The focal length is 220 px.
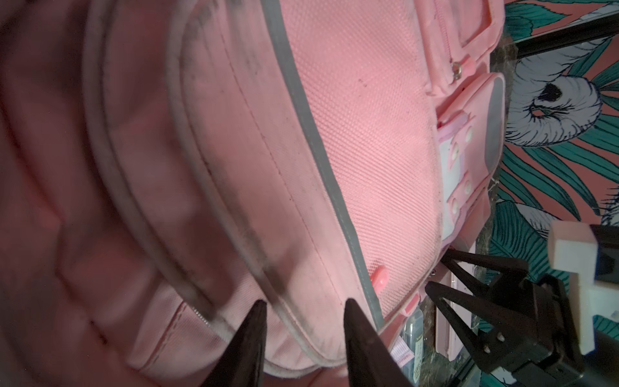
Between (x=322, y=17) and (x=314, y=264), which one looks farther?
(x=314, y=264)

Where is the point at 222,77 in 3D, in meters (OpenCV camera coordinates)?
(-0.027, -0.033, 0.071)

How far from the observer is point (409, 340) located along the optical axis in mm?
297

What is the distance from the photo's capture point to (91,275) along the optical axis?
7.7 cm

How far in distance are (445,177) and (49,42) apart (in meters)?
0.240

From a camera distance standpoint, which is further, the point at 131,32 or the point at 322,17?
the point at 322,17

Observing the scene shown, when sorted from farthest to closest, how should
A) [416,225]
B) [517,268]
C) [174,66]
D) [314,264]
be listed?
1. [517,268]
2. [416,225]
3. [314,264]
4. [174,66]

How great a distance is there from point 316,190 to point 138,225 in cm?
7.2

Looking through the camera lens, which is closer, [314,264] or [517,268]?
[314,264]

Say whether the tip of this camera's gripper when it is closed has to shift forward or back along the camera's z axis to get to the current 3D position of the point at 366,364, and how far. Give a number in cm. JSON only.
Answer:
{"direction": "back", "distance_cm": 3.0}

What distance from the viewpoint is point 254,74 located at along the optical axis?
0.076 metres

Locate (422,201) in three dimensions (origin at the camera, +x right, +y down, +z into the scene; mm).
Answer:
(92, 10, 168)

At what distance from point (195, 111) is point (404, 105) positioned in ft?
0.384

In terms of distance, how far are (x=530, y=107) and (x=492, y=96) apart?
1.710ft

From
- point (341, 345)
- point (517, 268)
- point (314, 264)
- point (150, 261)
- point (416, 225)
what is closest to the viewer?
point (150, 261)

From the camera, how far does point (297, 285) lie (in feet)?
0.347

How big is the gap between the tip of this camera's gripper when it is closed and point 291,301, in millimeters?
12

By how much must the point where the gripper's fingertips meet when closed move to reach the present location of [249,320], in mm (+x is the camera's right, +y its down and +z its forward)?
(-19, -5, -15)

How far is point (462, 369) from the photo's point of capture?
513 millimetres

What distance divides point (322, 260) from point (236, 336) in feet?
0.173

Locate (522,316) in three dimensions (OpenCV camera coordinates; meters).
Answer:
(0.186, 0.103, 0.184)

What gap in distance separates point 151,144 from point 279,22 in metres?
0.061

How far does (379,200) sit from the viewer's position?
137 millimetres

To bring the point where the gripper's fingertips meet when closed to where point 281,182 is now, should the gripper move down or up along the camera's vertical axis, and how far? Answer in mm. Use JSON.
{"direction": "up", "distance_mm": 53}

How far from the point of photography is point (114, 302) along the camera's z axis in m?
0.080

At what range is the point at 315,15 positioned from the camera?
88 millimetres

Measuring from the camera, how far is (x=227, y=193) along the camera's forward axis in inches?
3.17
